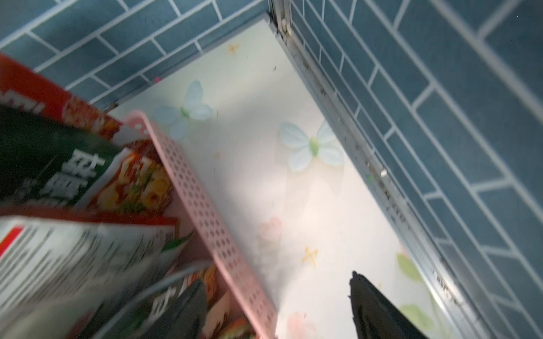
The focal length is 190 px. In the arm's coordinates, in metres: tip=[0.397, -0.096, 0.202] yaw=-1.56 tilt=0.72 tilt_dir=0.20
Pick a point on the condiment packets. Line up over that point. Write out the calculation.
Condiment packets: pixel (73, 164)
Going straight down, the gripper lands at: (296, 245)
Error right in the picture ≈ -0.191 m
Error up in the picture ≈ 0.075 m
Picture right, in the arm's axes = (cos(yaw), sin(yaw)) = (cos(-1.56), sin(-1.56)) = (0.011, -1.000)
Picture up, in the arm's axes = (-sin(yaw), cos(yaw)) = (1.000, 0.011)
Move = error right · picture right + error up · picture up = -0.191 · (0.011, -1.000) + 0.075 · (1.000, 0.011) = (0.073, 0.192) m
New position = tip + move = (0.397, -0.096) + (0.073, 0.192) = (0.470, 0.096) m
Distance to move = √(0.073² + 0.192²) = 0.205 m
Lined up before moving (within 0.02 m)? 0.205 ≥ 0.02, so no
